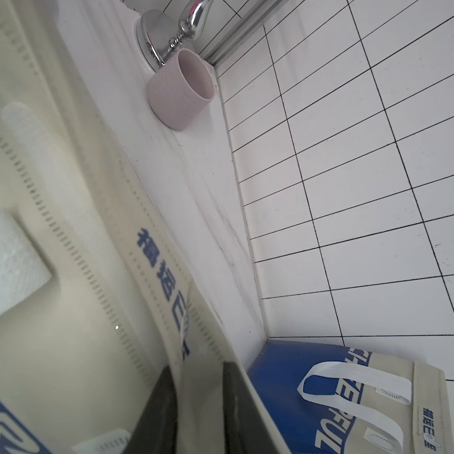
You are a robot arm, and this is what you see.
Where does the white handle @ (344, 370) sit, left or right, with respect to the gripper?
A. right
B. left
A

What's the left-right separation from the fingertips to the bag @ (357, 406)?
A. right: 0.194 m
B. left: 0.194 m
A

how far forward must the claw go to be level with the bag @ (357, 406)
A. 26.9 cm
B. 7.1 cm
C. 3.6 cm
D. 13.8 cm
D

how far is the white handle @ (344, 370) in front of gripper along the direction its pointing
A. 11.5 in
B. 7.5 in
B

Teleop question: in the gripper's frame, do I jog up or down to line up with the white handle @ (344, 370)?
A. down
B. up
A

